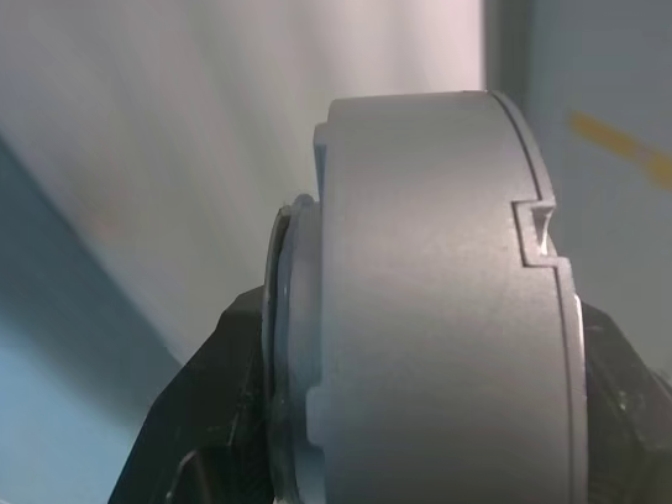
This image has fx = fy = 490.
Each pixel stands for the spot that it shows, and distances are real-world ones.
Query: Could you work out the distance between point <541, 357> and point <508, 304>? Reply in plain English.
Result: Around 0.3 inches.
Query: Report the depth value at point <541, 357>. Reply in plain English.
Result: Approximately 2.3 inches.
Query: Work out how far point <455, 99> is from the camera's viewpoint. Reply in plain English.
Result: Its depth is about 3.2 inches.
